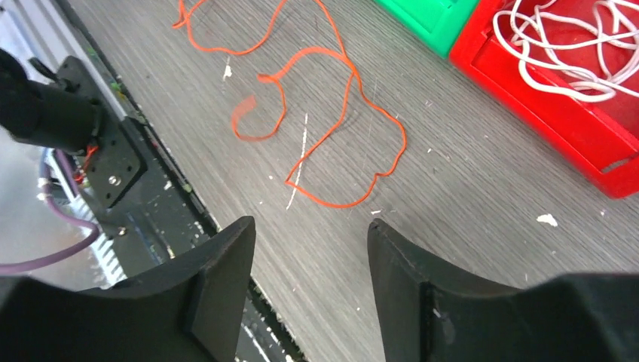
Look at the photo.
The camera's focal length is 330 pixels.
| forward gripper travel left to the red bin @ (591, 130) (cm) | 3.8 |
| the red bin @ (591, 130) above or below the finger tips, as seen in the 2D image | above |
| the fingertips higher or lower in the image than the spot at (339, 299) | higher |
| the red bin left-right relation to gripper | right |
